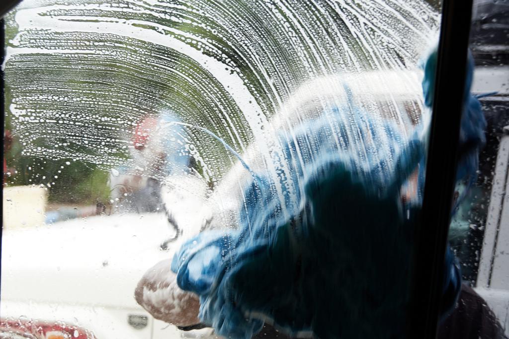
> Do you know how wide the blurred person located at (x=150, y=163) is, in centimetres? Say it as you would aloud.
Forty centimetres
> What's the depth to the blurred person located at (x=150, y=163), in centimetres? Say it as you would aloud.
Three hundred eight centimetres
